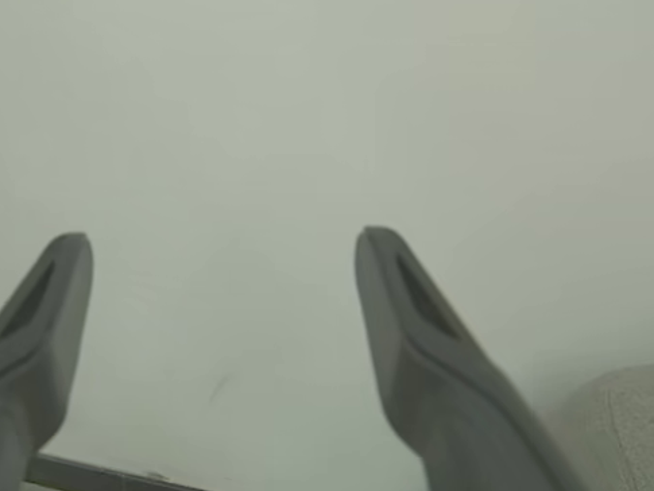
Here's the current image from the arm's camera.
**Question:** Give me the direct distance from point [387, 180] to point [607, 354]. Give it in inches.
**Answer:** 8.5 in

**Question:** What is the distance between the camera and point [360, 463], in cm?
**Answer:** 65.2 cm

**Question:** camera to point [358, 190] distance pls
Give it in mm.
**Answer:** 519 mm

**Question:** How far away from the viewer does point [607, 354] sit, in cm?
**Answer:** 55.9 cm

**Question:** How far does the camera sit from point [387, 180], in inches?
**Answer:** 20.2 in

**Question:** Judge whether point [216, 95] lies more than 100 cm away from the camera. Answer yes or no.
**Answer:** No

